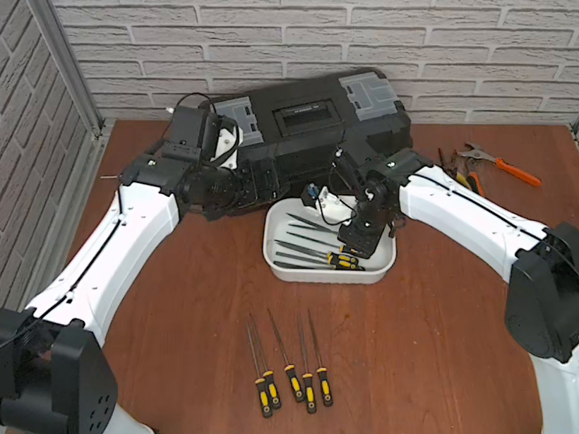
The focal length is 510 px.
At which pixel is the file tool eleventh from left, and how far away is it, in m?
(339, 264), 0.970 m
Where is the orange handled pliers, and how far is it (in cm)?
(472, 154), 116.6 cm
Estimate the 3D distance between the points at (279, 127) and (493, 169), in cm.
51.1
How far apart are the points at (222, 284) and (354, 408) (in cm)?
32.3
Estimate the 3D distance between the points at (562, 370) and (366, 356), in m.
0.379
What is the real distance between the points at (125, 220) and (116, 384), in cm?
15.9
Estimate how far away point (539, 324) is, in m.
0.527
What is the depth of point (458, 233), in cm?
61.0
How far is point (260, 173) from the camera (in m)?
0.752
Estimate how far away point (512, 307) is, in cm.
55.6
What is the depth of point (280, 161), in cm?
94.1
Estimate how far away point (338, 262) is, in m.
0.970
